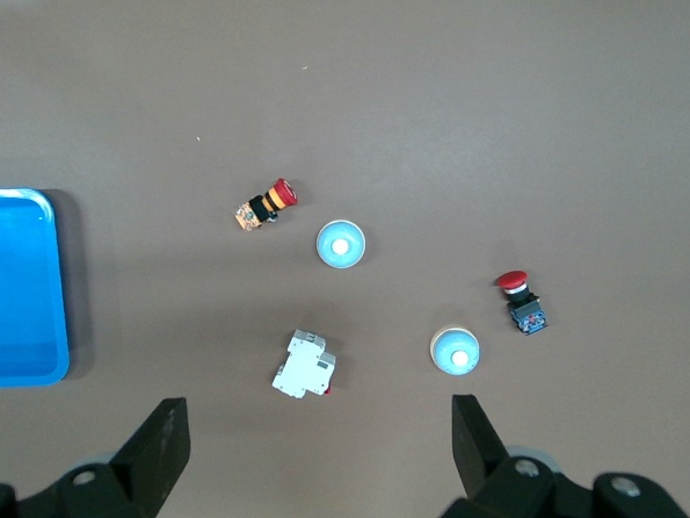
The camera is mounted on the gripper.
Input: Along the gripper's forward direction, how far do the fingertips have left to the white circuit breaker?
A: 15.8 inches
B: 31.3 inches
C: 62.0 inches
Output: A
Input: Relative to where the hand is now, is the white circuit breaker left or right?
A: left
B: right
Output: A
